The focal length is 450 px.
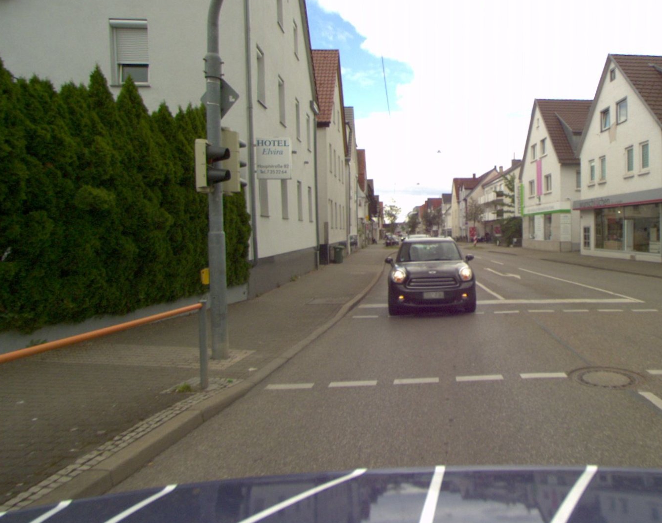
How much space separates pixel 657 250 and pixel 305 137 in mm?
18655

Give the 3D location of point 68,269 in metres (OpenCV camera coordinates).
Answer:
(-3.19, 0.08, 6.80)

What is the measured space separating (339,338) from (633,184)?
20.3 m

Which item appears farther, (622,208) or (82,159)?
(622,208)

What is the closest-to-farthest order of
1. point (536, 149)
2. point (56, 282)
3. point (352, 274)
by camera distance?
point (56, 282) → point (352, 274) → point (536, 149)

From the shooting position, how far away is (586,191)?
25.6 meters

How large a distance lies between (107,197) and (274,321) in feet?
11.9

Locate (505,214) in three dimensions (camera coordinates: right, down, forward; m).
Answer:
(23.55, -6.30, 56.15)

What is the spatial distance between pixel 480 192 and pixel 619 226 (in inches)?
1812

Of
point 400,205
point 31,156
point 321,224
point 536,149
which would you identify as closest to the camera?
point 31,156

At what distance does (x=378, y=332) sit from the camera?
8.08 meters

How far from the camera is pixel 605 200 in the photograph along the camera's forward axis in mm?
22078

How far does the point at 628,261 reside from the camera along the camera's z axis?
20577 mm

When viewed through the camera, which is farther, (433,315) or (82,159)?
(433,315)

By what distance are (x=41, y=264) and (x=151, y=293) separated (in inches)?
75.9

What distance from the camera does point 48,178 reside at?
6513 mm

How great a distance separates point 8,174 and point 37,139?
59cm

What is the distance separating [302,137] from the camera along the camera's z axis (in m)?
17.6

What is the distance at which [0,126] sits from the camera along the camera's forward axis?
6.07m

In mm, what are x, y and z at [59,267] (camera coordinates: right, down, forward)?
(-3322, 55, 6867)

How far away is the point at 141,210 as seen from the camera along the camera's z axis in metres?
7.75

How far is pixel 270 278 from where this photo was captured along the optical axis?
13078mm

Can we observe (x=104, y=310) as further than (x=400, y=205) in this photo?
No
